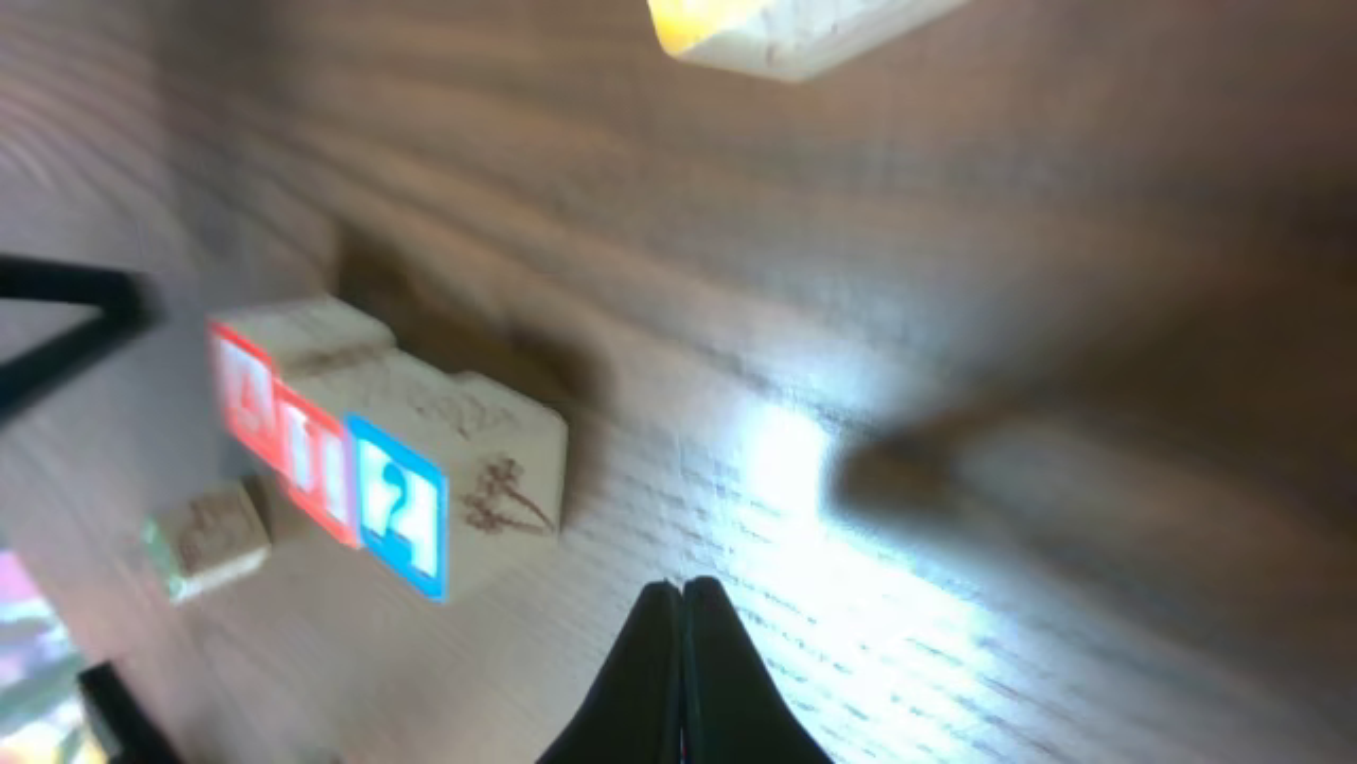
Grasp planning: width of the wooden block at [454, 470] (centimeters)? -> 4.2 centimeters
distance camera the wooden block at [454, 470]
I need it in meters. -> 0.119 meters
